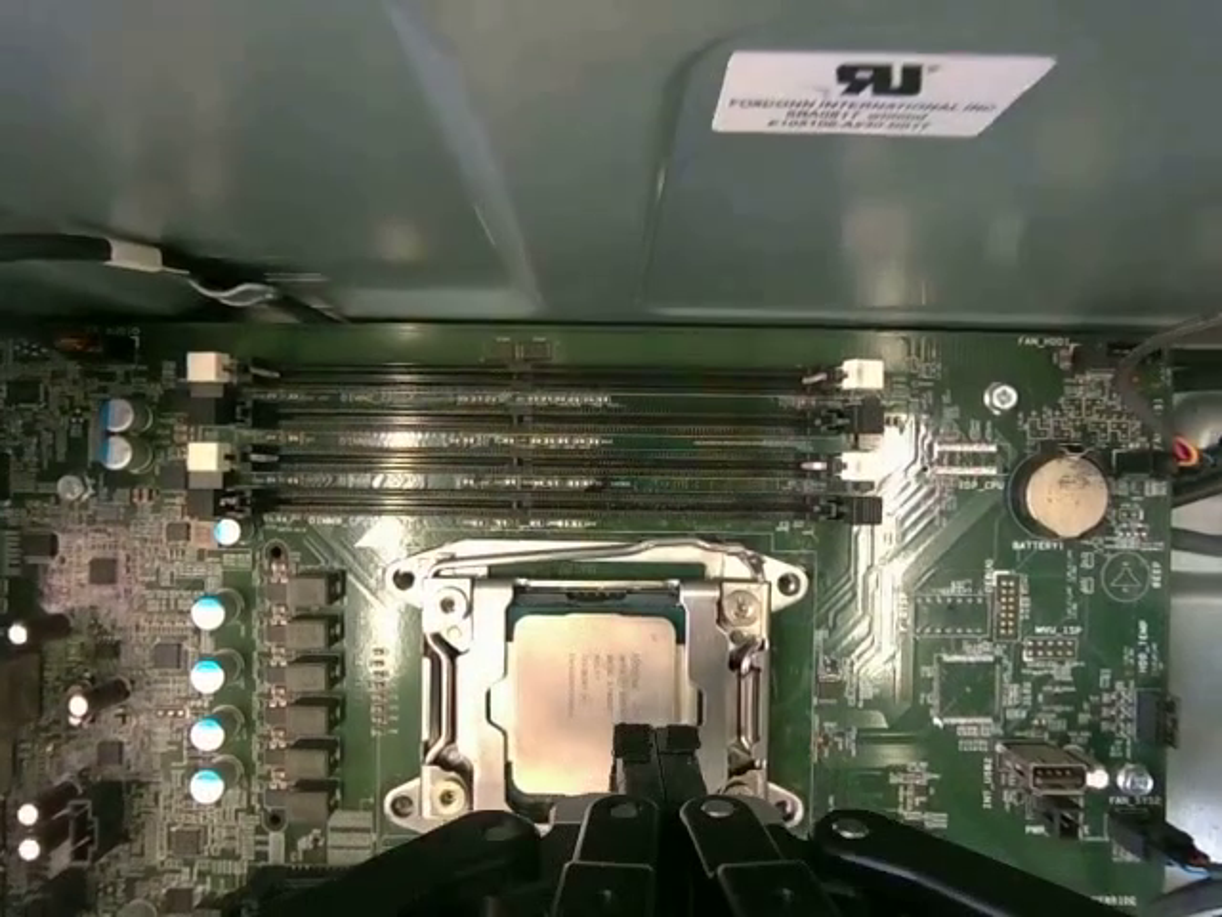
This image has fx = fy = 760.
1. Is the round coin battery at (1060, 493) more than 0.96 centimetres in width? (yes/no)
yes
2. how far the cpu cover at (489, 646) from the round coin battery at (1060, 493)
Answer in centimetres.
Around 14.1 centimetres, point to point.
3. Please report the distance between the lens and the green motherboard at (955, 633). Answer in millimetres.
Close to 186 millimetres.
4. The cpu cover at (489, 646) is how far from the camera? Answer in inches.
I'd estimate 7.1 inches.
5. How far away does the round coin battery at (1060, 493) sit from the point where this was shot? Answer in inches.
The depth is 7.1 inches.
